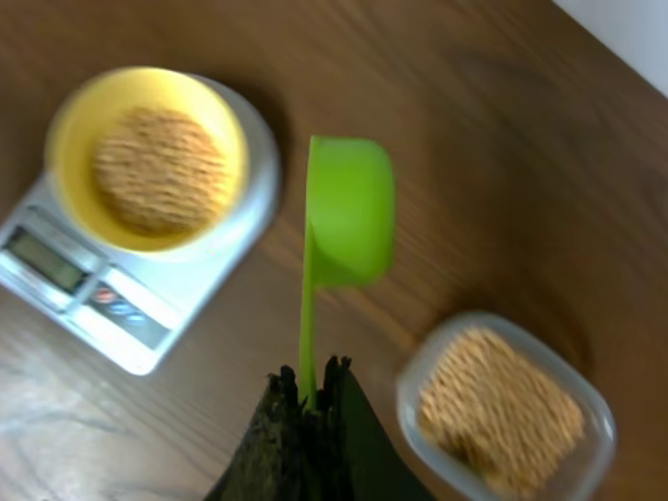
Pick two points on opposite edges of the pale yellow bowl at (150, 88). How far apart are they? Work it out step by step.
Real span ≈ 12.1 cm
Edges: (60, 200), (233, 114)
Apparent span = √((233 − 60)² + (200 − 114)²) = 193 px
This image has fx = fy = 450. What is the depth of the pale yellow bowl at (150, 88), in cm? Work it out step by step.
Distance = focal length × real span / apparent span = 450 × 12.1 / 193 = 28.2 cm
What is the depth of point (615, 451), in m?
0.42
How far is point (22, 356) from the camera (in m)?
0.35
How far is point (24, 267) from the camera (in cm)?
33.8
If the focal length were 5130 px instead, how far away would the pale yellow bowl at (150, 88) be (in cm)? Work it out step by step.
Distance = focal length × real span / apparent span = 5130 × 12.1 / 193 = 321.6 cm
